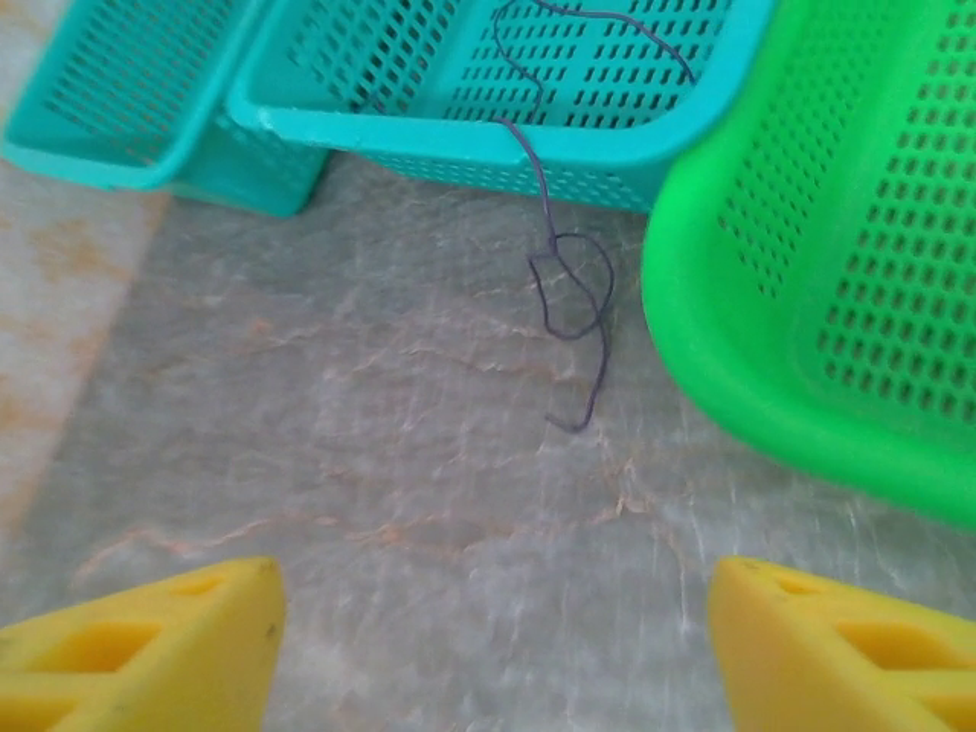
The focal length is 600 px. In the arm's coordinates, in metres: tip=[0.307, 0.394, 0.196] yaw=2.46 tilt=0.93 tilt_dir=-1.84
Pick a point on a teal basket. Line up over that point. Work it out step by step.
Teal basket: at (327, 61)
Going straight down, the gripper lands at: (698, 588)
Offset right in the image ≈ -0.156 m
Offset up in the image ≈ 0.278 m
Image right, in the arm's axes = (cos(yaw), sin(yaw)) = (cos(2.46), sin(2.46)) = (-0.777, 0.630)
Image up, in the arm's axes = (-sin(yaw), cos(yaw)) = (-0.630, -0.777)
Move = offset right × image right + offset up × image up = -0.156 × (-0.777, 0.630) + 0.278 × (-0.630, -0.777) = (-0.054, -0.314) m
Target = tip + move = (0.307, 0.394) + (-0.054, -0.314) = (0.253, 0.080) m
Distance to move = √((-0.054)² + (-0.314)²) = 0.319 m
Lined up before moving (within 0.02 m)? 0.319 ≥ 0.02, so no
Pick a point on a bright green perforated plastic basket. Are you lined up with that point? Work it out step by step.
Bright green perforated plastic basket: at (812, 250)
Going straight down, the gripper lands at: (698, 588)
Offset right in the image ≈ 0.064 m
Offset up in the image ≈ 0.129 m
Image right, in the arm's axes = (cos(yaw), sin(yaw)) = (cos(2.46), sin(2.46)) = (-0.777, 0.630)
Image up, in the arm's axes = (-sin(yaw), cos(yaw)) = (-0.630, -0.777)
Move = offset right × image right + offset up × image up = 0.064 × (-0.777, 0.630) + 0.129 × (-0.630, -0.777) = (-0.131, -0.060) m
Target = tip + move = (0.307, 0.394) + (-0.131, -0.060) = (0.176, 0.334) m
Distance to move = √((-0.131)² + (-0.060)²) = 0.144 m
Lined up (within 0.02 m)? 0.144 ≥ 0.02, so no
